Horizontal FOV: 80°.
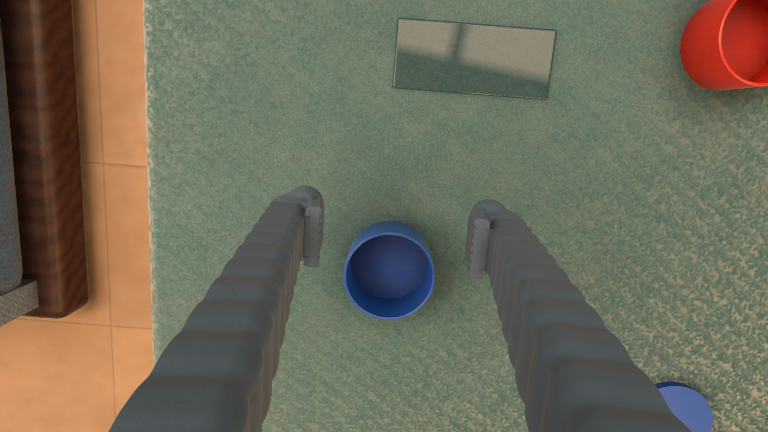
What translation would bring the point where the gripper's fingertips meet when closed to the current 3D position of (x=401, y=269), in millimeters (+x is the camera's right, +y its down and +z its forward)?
(10, 43, 140)

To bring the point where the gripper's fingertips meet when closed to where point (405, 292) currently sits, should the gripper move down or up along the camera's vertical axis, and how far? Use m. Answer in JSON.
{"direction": "down", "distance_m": 0.066}

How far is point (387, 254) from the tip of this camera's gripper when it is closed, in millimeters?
140

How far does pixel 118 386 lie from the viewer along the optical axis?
1.300 meters

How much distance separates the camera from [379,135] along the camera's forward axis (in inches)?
16.54

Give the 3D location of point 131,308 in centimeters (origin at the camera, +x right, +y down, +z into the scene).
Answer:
(-69.4, 25.4, 125.2)

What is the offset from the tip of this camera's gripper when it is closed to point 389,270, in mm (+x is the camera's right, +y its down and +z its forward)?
(-2, 44, 140)

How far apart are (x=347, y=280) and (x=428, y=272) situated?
78 mm

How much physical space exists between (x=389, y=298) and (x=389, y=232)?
0.294ft

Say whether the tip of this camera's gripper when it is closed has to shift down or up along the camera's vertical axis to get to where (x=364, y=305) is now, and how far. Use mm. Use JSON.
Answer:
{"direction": "down", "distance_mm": 72}

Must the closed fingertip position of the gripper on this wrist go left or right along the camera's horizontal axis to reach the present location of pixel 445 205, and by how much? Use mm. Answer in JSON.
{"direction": "right", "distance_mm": 51}

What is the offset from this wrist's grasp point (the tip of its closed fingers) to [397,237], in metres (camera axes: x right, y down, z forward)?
(0.005, 0.011, 0.133)

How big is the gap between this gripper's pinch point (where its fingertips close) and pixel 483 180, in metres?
0.157

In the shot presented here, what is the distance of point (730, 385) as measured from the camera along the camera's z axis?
466 mm

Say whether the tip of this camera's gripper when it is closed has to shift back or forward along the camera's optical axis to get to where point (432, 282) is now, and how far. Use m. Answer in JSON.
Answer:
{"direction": "forward", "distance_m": 0.094}

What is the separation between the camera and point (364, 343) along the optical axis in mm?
462

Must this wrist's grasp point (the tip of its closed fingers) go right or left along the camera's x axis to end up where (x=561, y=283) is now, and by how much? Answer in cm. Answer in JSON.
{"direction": "right", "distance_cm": 5.8}

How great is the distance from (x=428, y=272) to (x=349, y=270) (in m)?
0.075

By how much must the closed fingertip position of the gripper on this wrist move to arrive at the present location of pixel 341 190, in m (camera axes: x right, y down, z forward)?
(-0.048, -0.033, 0.128)

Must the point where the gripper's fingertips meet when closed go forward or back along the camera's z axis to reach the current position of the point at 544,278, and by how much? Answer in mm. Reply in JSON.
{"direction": "back", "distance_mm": 129}
